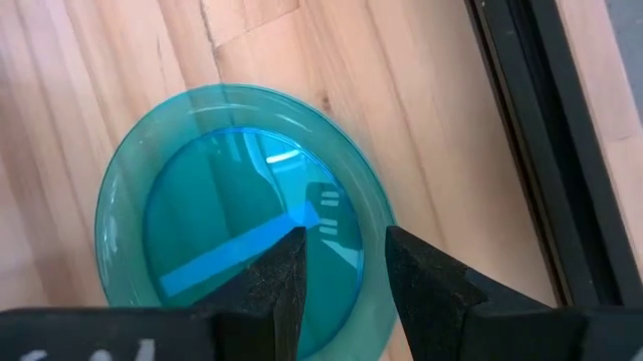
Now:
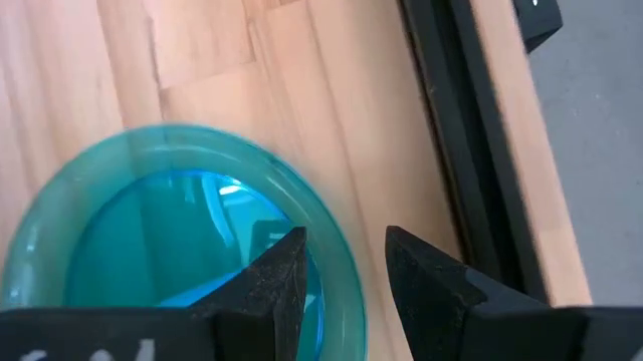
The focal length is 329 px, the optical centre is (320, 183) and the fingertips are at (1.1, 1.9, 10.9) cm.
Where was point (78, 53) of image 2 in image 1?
[138, 23]
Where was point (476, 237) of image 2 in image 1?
[541, 167]
